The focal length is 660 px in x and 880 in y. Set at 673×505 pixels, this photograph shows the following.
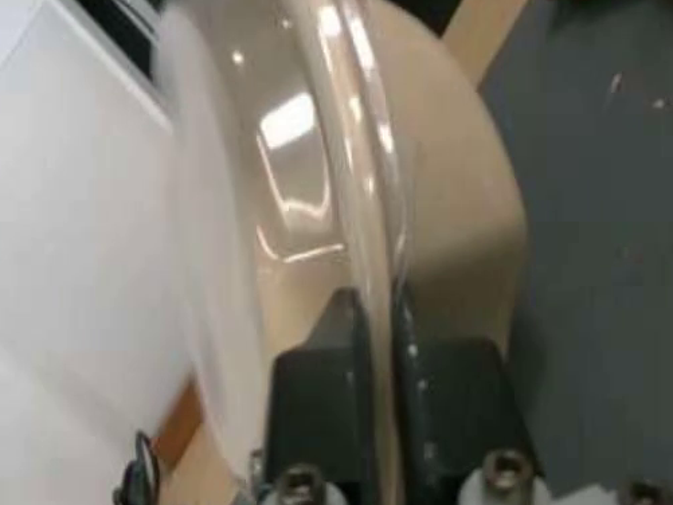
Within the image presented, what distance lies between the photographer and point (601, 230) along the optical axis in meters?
0.198

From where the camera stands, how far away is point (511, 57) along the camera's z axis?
329 millimetres

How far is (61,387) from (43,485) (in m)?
0.064

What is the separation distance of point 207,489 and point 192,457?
1.45 inches

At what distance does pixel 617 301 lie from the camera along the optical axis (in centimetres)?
17.6

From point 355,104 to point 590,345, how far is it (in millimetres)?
81

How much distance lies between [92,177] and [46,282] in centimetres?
6.8

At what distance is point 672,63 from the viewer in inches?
8.22

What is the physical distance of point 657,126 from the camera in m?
0.199

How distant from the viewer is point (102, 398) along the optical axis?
497 millimetres

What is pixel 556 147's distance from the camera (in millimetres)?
247

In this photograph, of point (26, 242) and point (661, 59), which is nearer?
point (661, 59)

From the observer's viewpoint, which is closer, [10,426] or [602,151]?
[602,151]

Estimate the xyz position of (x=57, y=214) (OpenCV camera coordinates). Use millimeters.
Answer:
(-204, -21, 472)

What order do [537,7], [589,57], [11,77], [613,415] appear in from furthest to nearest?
[11,77] > [537,7] > [589,57] > [613,415]

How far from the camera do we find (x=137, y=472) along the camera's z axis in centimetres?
48.5

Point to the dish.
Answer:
(461, 196)

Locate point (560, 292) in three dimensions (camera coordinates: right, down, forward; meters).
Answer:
(0.068, 0.009, 0.198)
